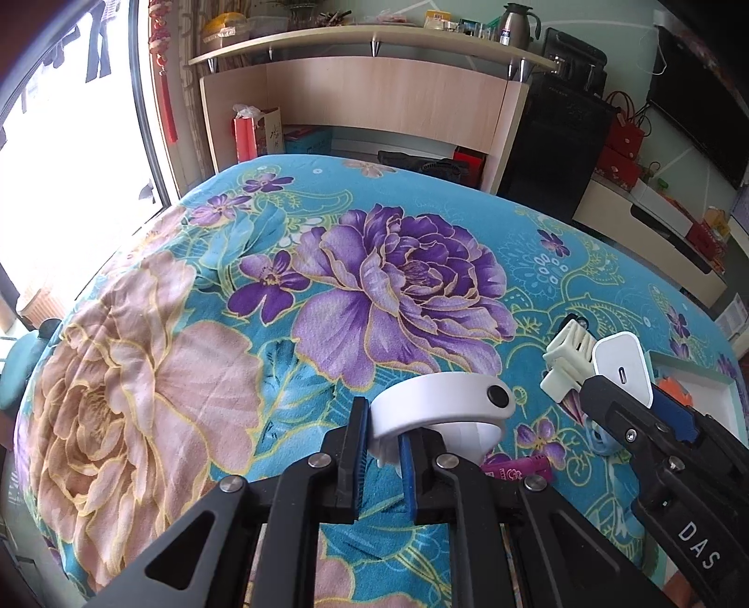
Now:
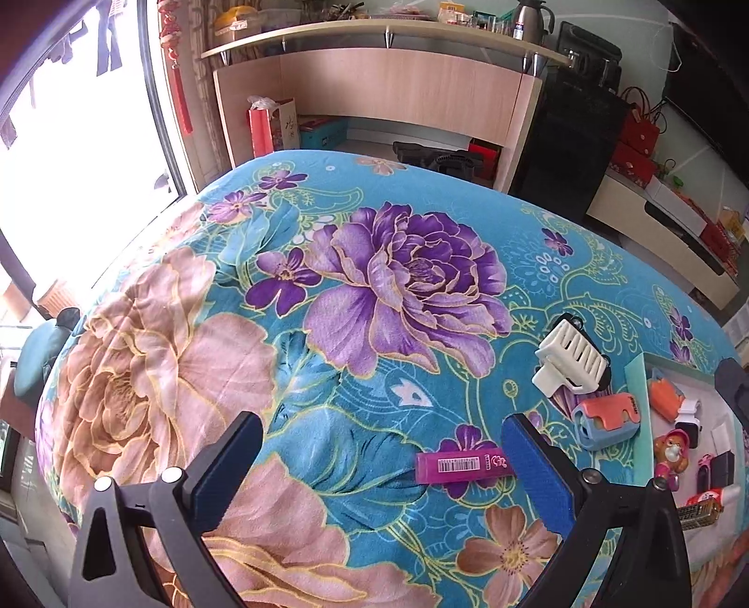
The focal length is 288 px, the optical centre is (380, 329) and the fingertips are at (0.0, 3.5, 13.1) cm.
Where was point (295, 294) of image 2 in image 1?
[282, 300]
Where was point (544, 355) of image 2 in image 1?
[553, 358]
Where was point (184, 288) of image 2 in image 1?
[162, 294]
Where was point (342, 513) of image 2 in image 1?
[344, 542]
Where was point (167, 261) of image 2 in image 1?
[146, 266]
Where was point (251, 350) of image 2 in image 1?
[234, 362]
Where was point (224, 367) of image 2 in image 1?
[205, 381]
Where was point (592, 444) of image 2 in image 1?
[605, 448]
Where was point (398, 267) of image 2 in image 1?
[393, 270]
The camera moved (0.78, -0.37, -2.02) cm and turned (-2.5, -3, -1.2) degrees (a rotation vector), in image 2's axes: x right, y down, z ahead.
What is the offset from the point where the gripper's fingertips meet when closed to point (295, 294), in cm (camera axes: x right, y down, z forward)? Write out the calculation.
Match in image 1: (282, 300)
Lens distortion: small
With the camera's turn undone = (282, 300) rotated by (2.5, 3, 1.2) degrees = (299, 286)
Disparity in y = 286 − 294 = -8 px, too small to triangulate
Depth ≈ 23.0 cm
Right of the camera ≈ -7.0 cm
Down from the camera ≈ -2.9 cm
Offset = (right, down, depth) − fingertips = (-7.0, -2.9, 23.0) − (0.0, 3.5, 13.1) = (-7.0, -6.4, 9.9) cm
Is that point where the fingertips would close? no
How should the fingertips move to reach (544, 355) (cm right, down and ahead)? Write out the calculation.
Match in image 1: (553, 358)
Lens distortion: too large to triangulate
Depth ≈ 18.7 cm
Right of the camera ≈ 12.1 cm
Down from the camera ≈ 1.9 cm
Offset = (right, down, depth) − fingertips = (12.1, 1.9, 18.7) − (0.0, 3.5, 13.1) = (12.1, -1.6, 5.6) cm
Is that point where the fingertips would close? no
